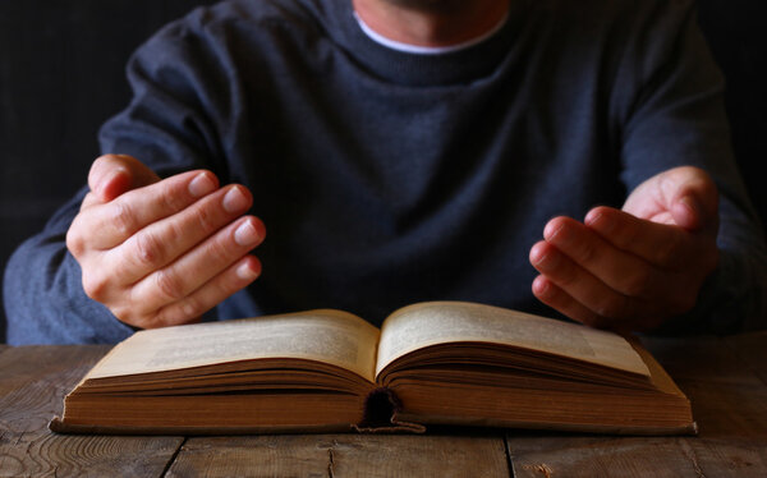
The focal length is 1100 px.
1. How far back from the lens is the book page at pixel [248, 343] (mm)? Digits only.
517
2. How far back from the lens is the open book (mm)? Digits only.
494
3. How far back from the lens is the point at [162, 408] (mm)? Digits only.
492
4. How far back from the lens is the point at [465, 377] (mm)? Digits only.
496
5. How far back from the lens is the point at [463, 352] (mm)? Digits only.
495
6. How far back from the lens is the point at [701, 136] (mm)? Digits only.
773
